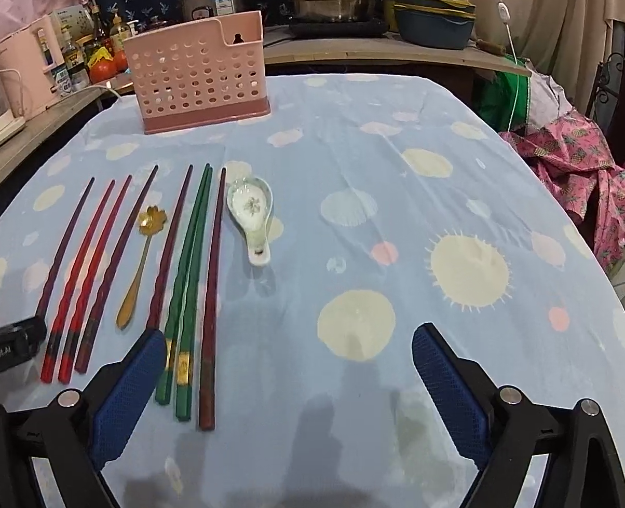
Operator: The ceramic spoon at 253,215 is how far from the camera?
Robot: In camera coordinates, the ceramic spoon at 253,215 has a depth of 0.252m.
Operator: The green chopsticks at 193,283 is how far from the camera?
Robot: In camera coordinates, the green chopsticks at 193,283 has a depth of 0.205m.
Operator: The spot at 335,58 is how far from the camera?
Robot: In camera coordinates, the spot at 335,58 has a depth of 0.601m.
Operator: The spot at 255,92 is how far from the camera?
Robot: In camera coordinates, the spot at 255,92 has a depth of 0.389m.
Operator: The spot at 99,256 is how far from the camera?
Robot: In camera coordinates, the spot at 99,256 has a depth of 0.228m.
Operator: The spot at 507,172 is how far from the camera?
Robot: In camera coordinates, the spot at 507,172 has a depth of 0.292m.
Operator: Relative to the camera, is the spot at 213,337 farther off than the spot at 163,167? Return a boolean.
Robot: False
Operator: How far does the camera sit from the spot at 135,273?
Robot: In camera coordinates, the spot at 135,273 has a depth of 0.216m.
